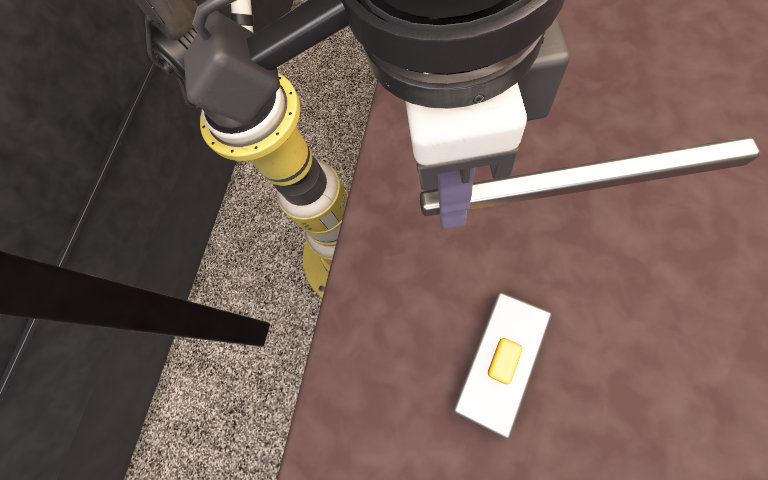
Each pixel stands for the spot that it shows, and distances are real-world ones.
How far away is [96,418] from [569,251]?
56.89 inches

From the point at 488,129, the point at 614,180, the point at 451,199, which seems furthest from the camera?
the point at 614,180

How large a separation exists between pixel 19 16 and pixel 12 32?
0.128ft

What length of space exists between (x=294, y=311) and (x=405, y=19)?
1.411 m

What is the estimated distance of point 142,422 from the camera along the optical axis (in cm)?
138.4

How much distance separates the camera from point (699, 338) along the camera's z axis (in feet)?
1.511

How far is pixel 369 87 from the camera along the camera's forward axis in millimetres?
1718

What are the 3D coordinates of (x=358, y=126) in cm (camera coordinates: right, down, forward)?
(-11.1, -49.4, 166.0)

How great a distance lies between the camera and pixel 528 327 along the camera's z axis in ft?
1.549

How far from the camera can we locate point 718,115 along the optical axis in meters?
0.546

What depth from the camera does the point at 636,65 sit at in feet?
1.941

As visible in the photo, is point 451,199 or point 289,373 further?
point 289,373

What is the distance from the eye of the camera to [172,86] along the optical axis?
121.0 cm

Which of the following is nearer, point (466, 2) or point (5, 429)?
point (466, 2)

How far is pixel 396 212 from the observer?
57.5 centimetres

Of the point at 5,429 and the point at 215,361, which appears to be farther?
the point at 215,361

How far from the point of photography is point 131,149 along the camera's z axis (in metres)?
1.100

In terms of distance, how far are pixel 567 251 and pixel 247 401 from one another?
124.9cm

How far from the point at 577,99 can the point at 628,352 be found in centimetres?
37.5

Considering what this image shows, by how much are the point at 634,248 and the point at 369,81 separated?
4.852 feet

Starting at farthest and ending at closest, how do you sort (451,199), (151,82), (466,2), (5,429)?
(151,82), (5,429), (451,199), (466,2)

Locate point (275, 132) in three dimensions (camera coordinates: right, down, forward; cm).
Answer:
(-17.7, -17.6, 62.4)

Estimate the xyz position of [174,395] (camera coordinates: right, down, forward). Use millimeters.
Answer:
(-772, 573, 1406)
